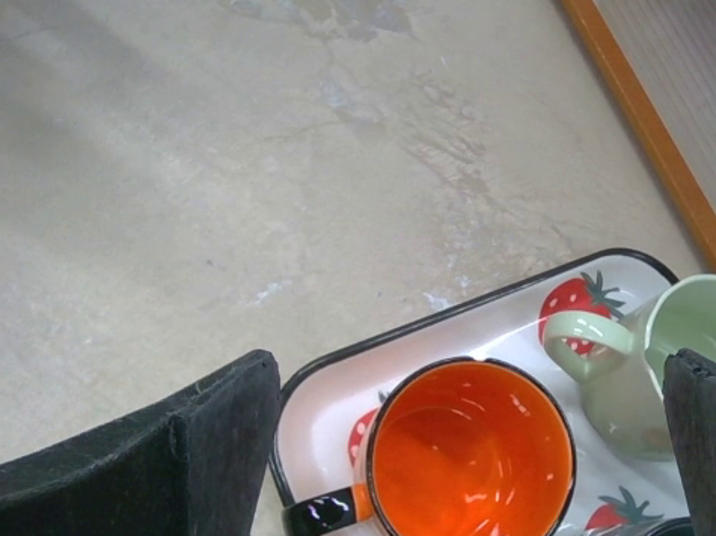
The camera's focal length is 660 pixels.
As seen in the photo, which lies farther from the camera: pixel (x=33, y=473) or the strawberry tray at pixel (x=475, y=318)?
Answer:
The strawberry tray at pixel (x=475, y=318).
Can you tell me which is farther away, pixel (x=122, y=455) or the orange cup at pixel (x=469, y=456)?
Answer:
The orange cup at pixel (x=469, y=456).
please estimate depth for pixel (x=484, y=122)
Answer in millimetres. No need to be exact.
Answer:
428mm.
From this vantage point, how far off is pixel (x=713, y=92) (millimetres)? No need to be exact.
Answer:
458mm.
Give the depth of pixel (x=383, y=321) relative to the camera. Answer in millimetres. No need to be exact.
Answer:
371mm.
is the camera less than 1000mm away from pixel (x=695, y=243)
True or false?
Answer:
True.
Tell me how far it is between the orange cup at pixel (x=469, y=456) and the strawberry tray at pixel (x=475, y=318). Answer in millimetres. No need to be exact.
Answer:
79mm.
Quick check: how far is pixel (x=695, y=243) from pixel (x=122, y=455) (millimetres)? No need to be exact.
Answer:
415mm.
